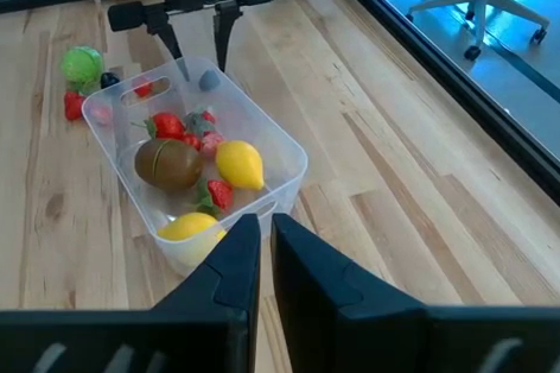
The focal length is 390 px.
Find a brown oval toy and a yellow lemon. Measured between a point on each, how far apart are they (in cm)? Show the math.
Brown oval toy: pixel (167, 160), depth ≈ 35.7 cm
Yellow lemon: pixel (239, 157), depth ≈ 33.1 cm
Offset across the image ≈ 6.5 cm
Depth offset = 35.7 - 33.1 = 2.6 cm
Total distance = √(offset across the image² + depth offset²) = √(6.5² + 2.6²) = 7.0 cm
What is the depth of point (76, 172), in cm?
42.2
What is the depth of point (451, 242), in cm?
35.0
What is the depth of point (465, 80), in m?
0.466
